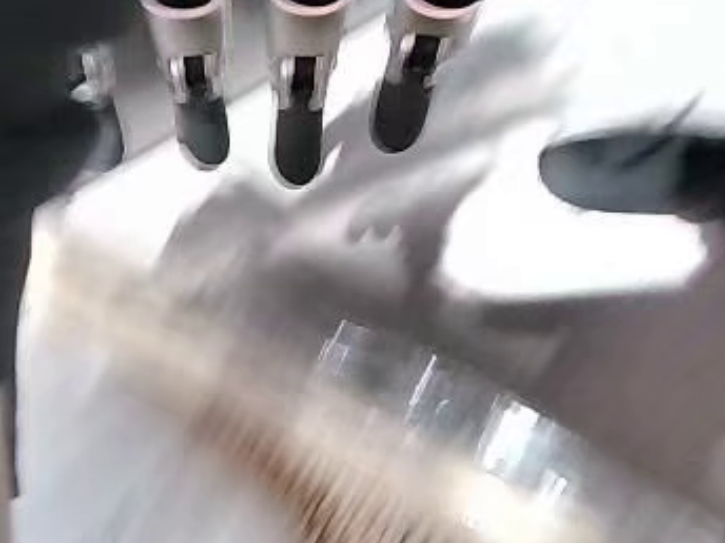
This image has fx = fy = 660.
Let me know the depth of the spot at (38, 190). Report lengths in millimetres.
61

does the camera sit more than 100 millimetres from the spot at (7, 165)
No.

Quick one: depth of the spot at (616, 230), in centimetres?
58.0

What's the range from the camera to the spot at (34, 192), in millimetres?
67

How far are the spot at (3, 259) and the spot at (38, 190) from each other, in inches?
0.8

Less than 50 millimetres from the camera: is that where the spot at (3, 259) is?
No.

